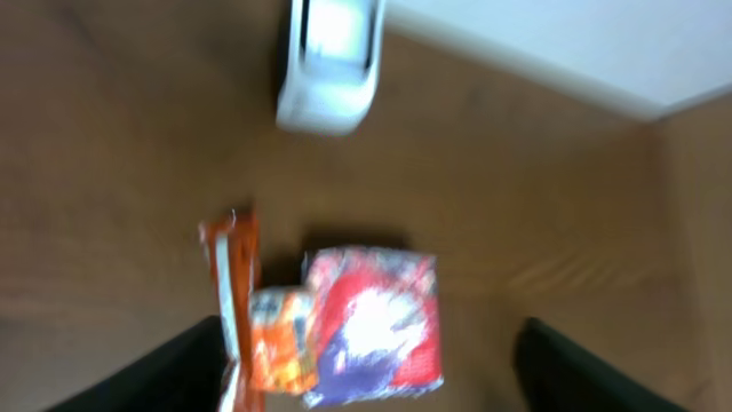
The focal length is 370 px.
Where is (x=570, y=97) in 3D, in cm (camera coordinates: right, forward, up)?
(34.3, 63.1, 18.7)

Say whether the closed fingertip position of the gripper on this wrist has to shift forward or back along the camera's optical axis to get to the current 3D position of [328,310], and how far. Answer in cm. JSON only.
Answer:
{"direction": "forward", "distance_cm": 20.6}

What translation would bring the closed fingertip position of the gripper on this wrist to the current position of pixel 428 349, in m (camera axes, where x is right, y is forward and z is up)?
(0.055, 0.244, -0.096)

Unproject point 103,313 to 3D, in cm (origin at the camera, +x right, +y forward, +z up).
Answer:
(-20.0, 27.6, -7.9)

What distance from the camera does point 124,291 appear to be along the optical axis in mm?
284

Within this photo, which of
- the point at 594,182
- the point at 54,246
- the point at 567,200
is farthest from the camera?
the point at 594,182

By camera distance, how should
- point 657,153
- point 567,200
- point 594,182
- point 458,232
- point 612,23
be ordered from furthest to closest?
point 657,153 > point 594,182 > point 567,200 > point 612,23 > point 458,232

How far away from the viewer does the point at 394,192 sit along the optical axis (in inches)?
16.60

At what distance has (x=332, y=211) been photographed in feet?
1.251

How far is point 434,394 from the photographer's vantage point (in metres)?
0.400

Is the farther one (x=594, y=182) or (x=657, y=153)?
(x=657, y=153)

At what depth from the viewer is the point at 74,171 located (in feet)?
0.927

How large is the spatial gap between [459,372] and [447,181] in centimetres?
22.4

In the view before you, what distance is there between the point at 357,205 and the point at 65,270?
0.819 feet

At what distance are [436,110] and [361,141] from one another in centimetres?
12.3

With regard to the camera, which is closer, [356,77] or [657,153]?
[356,77]

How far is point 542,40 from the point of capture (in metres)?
0.525

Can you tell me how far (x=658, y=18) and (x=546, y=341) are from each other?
1.971ft

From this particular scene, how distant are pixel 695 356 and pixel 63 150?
981 millimetres

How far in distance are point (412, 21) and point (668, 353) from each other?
0.695m

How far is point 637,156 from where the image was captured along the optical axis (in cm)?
71.2

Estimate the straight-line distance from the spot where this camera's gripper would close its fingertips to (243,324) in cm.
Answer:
22.5

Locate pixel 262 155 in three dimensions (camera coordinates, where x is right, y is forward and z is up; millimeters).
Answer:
(-103, 356, 50)

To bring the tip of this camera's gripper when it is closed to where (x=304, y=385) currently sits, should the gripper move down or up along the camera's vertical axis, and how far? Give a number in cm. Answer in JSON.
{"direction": "down", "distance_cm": 9.8}

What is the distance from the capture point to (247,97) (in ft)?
1.177

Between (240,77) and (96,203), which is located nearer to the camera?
(96,203)

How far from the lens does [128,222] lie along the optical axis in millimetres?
293
